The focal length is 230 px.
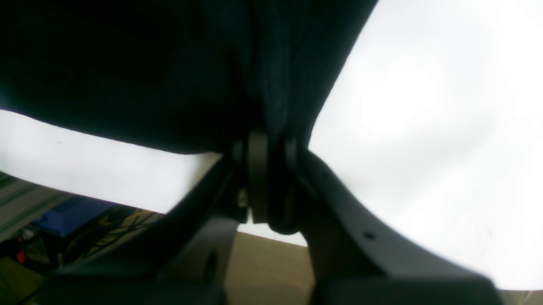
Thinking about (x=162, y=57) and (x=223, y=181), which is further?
(x=162, y=57)

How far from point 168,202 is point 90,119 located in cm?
6.7

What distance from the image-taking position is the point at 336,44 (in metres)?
0.11

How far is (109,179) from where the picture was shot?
150mm

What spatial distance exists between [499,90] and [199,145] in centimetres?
16.3

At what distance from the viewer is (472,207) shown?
0.14 metres

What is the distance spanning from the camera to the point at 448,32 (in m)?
0.11

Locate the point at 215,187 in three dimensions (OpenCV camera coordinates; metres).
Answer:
(-0.019, 0.012, 0.080)

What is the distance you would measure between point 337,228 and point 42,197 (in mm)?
329

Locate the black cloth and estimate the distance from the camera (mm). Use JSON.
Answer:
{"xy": [127, 64], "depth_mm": 123}

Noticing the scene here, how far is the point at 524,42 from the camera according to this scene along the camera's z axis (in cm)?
11.1

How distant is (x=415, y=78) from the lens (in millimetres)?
121

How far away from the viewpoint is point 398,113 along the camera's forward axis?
0.13 m

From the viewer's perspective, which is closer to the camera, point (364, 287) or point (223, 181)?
point (364, 287)

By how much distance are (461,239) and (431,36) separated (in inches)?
5.01

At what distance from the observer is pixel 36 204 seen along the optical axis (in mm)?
246

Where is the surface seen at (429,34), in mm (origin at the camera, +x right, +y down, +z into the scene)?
(78, -59, 114)

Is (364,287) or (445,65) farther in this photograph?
(445,65)
